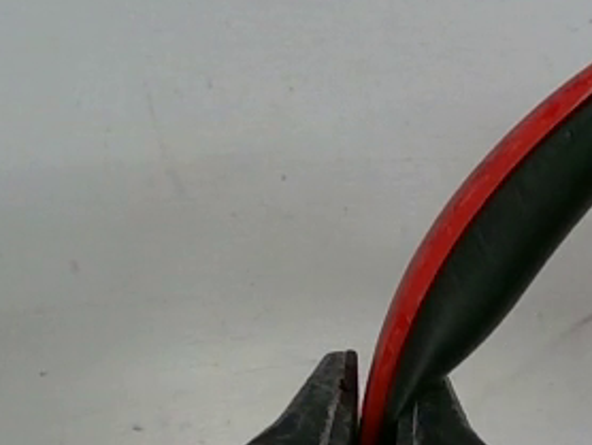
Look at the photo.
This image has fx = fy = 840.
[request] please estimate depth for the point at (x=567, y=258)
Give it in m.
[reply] 0.465
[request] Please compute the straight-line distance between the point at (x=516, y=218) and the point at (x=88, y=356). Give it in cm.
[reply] 30.8
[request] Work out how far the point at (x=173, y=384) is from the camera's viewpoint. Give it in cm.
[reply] 39.5
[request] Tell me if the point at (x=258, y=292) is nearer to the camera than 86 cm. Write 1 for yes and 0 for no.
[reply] 1
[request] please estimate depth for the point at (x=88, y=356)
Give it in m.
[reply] 0.392
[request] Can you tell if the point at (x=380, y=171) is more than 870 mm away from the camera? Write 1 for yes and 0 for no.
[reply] 0
